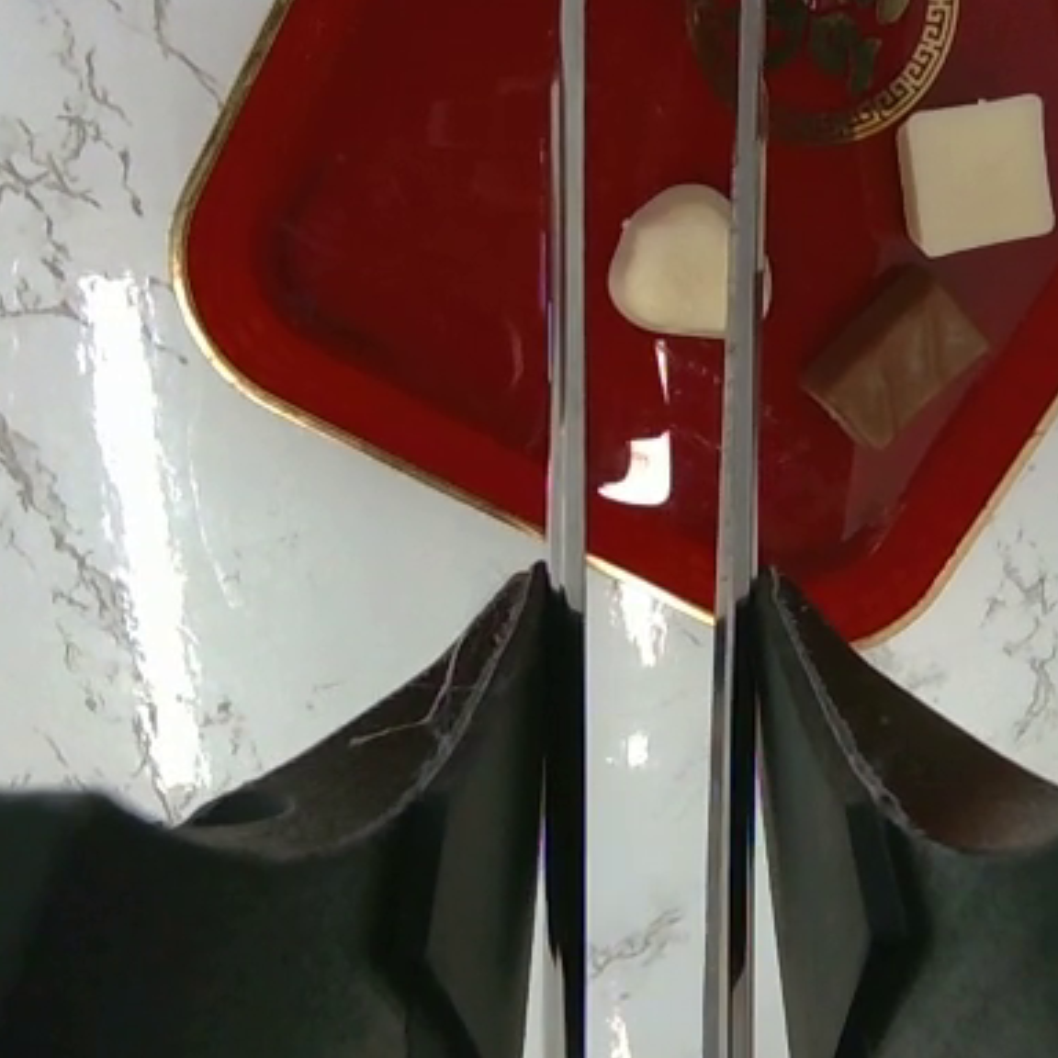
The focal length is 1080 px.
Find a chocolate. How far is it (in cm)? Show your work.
Pixel: (910, 340)
Endpoints: (834, 418), (951, 301)
Size in the image = √((951 − 834)² + (418 − 301)²) = 165 px
Actual size ≈ 3.3 cm
Distance from the camera = focal length × actual size / size in the image = 1080 × 3.3 / 165 = 21.6 cm
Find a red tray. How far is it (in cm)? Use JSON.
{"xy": [359, 235], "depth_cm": 21.4}
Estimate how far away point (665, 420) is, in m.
0.233
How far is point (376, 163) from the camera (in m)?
0.210
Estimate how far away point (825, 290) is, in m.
0.228
